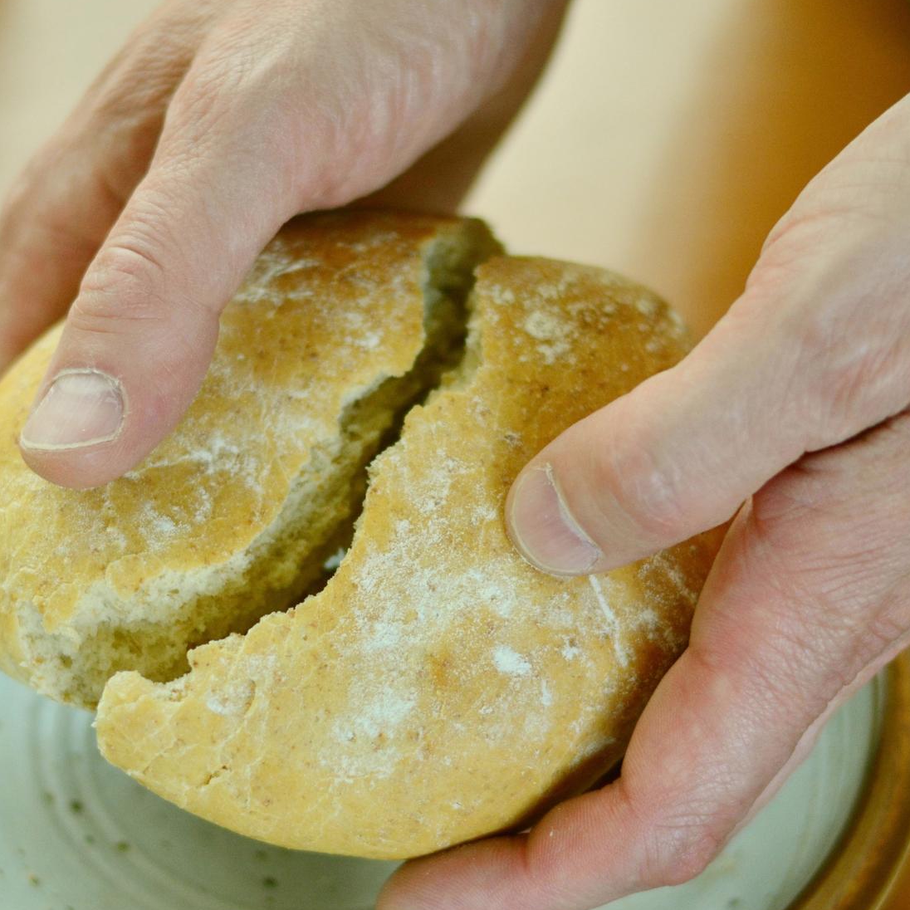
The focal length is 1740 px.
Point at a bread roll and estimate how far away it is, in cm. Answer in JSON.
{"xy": [411, 583], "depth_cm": 25.5}
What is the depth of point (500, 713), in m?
0.26
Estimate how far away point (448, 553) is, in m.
0.26
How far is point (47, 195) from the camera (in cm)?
32.5
